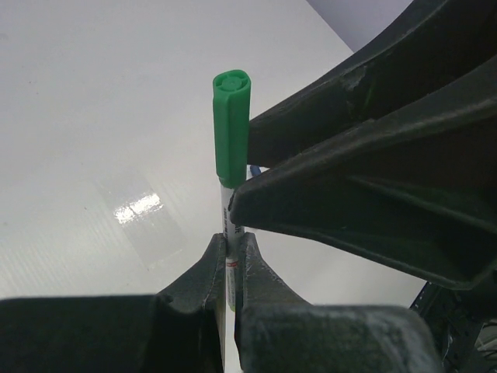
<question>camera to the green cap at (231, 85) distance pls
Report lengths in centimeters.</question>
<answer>9.4 cm.</answer>
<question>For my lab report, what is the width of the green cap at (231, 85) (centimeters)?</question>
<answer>1.1 cm.</answer>
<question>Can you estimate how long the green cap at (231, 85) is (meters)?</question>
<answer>0.042 m.</answer>
